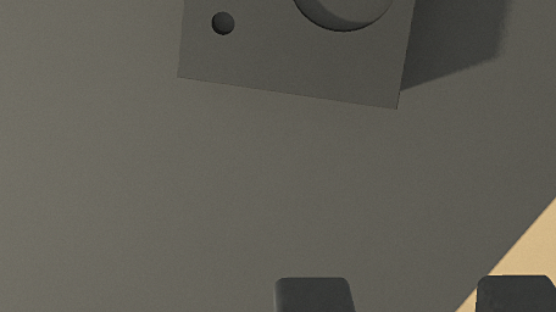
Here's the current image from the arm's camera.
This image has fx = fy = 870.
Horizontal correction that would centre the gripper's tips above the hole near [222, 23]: 68 mm
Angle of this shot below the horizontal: 69°
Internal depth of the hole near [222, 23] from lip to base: 7 mm
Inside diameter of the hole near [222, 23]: 10 mm
